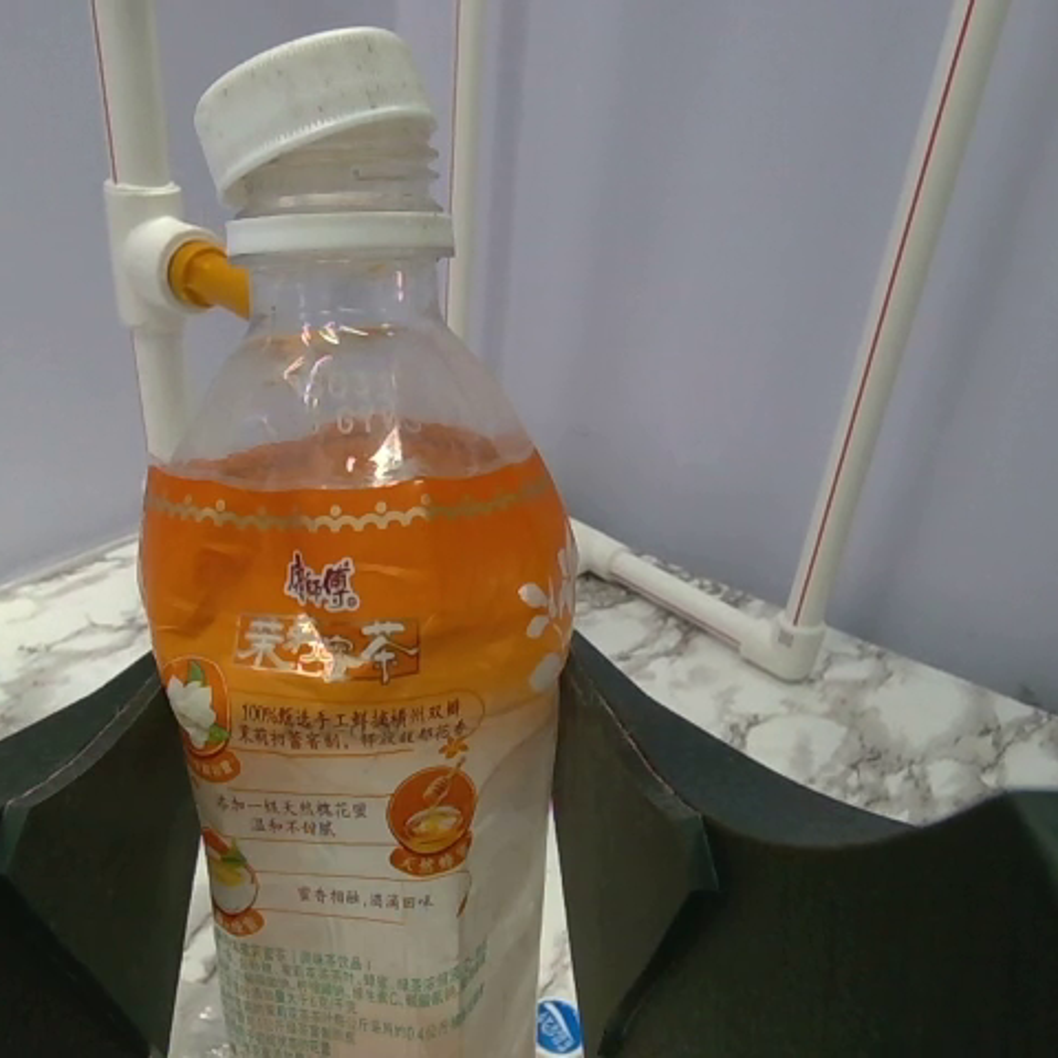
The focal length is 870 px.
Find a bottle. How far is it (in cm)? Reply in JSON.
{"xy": [360, 563], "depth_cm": 10.1}
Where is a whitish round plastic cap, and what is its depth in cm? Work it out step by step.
Pixel: (316, 87)
Edges: (203, 147), (412, 65)
Size in pixels = √((412 - 203)² + (147 - 65)²) = 225 px
True size ≈ 2.8 cm
Depth = focal length · true size / size in pixels = 870 · 2.8 / 225 = 10.8 cm
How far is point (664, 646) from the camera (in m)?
0.663
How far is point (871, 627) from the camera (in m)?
0.724
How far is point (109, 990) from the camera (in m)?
0.093
